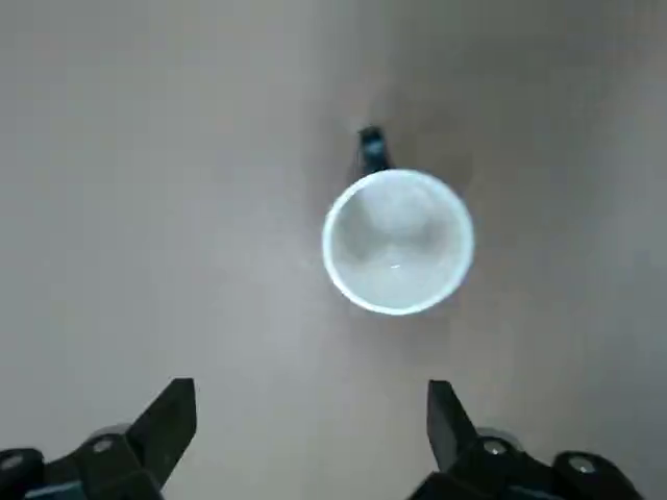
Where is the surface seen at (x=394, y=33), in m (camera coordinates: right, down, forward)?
(0.045, -0.169, 0.306)

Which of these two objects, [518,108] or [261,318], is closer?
[518,108]

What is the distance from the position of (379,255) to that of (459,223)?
84 millimetres

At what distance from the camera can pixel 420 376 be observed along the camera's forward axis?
1.217 ft

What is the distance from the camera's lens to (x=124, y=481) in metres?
0.08

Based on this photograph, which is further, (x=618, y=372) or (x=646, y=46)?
(x=618, y=372)

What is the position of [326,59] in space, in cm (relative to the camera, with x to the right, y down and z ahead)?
(-0.7, -15.2, 31.3)

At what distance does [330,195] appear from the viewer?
0.34 m

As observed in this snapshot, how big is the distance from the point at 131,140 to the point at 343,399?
11.65 inches

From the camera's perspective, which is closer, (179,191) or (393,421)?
(179,191)

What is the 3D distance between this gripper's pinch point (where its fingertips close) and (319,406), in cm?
24.6

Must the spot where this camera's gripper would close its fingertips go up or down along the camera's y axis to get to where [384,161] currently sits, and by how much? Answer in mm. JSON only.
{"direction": "up", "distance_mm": 123}

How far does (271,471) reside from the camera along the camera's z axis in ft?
1.32

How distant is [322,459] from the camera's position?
0.40 meters

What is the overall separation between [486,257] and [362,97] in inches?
6.59

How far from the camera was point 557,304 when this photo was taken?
0.35m

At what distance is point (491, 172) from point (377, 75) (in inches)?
4.68

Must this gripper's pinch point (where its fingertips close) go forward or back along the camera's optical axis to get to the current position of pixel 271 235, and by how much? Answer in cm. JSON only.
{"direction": "forward", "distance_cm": 19.2}

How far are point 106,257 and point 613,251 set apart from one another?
0.44m

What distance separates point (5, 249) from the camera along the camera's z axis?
36.3 cm

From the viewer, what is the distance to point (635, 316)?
0.35 meters

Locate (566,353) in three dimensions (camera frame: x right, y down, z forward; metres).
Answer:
(0.206, 0.088, 0.358)

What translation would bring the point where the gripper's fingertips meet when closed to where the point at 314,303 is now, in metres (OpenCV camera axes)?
(-0.010, -0.008, 0.204)

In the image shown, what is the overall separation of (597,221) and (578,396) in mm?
162

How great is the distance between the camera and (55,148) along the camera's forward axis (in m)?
0.34
